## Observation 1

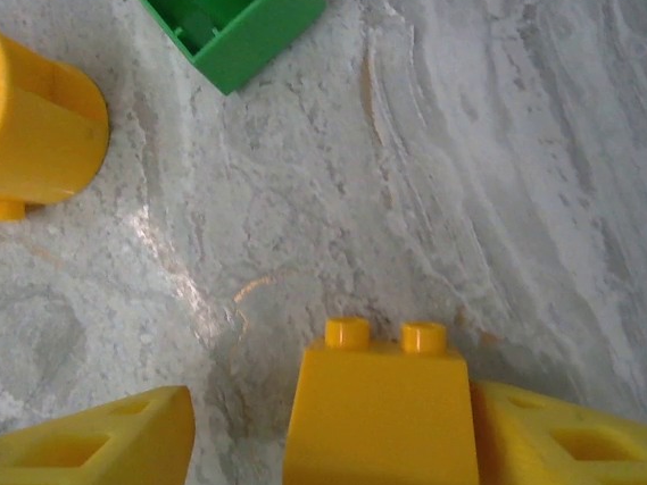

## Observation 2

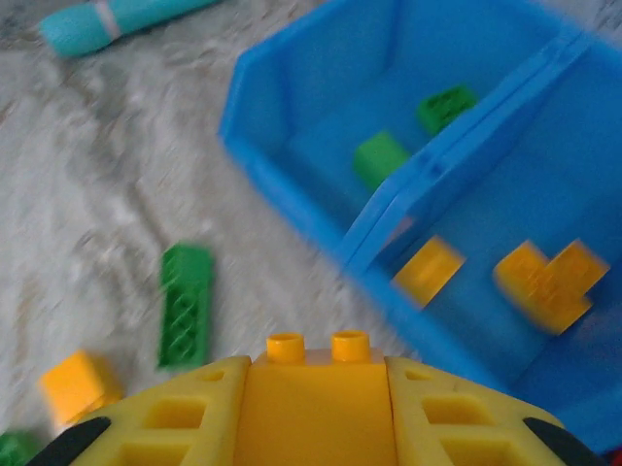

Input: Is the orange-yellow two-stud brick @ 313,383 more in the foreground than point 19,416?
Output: Yes.
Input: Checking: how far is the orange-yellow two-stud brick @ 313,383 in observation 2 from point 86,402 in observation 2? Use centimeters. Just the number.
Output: 24.5
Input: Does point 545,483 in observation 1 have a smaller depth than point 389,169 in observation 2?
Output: Yes.
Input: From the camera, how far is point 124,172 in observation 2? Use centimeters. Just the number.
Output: 36.3
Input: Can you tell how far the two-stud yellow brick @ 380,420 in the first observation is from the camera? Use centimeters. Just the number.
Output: 7.7
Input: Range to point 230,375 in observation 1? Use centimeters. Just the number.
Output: 10.7
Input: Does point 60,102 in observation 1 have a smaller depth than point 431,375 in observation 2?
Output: No.
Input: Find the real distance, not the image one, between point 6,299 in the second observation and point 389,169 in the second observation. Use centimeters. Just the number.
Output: 33.7
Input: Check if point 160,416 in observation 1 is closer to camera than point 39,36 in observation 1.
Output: Yes.
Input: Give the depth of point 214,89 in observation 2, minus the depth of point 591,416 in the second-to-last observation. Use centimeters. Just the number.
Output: 33.0
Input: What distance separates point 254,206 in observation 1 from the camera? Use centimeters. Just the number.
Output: 10.8
